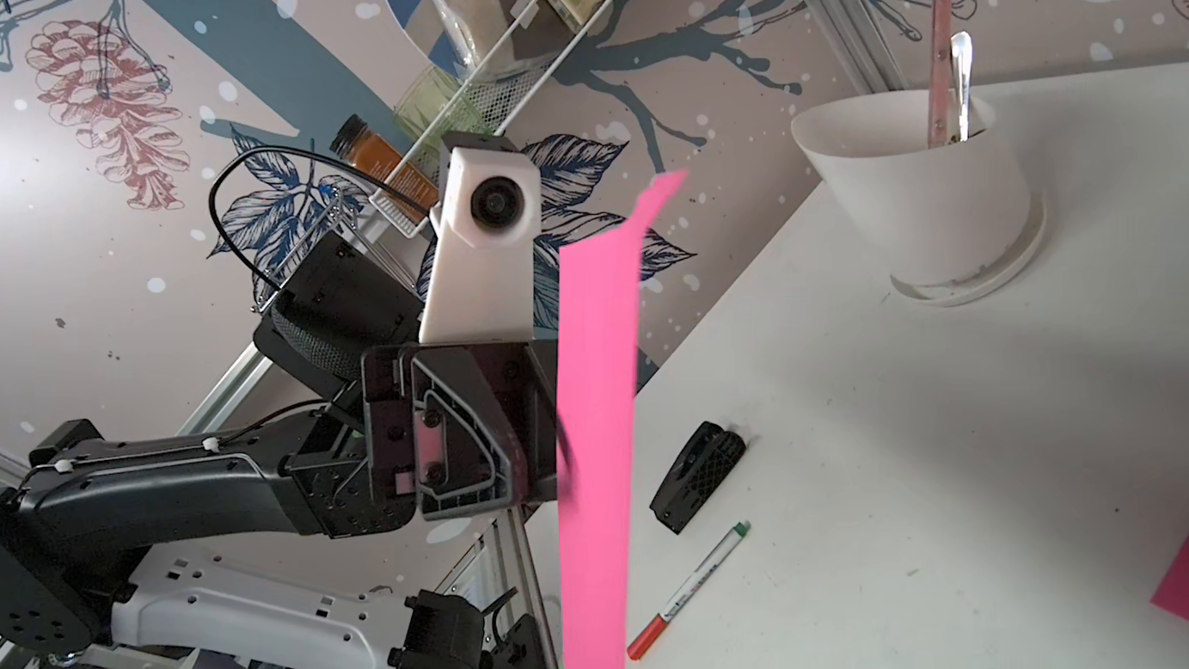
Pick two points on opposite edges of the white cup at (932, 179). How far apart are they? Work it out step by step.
True size ≈ 17.3 cm
Endpoints: (873, 94), (1003, 281)
Apparent size = √((1003 − 873)² + (281 − 94)²) = 228 px
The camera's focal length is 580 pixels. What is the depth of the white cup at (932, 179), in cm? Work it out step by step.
Depth = focal length × true size / apparent size = 580 × 17.3 / 228 = 44.0 cm
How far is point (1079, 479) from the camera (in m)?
0.335
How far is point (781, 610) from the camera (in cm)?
42.5
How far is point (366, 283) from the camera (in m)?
0.301
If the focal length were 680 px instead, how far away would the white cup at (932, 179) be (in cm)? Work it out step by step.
Depth = focal length × true size / apparent size = 680 × 17.3 / 228 = 51.6 cm
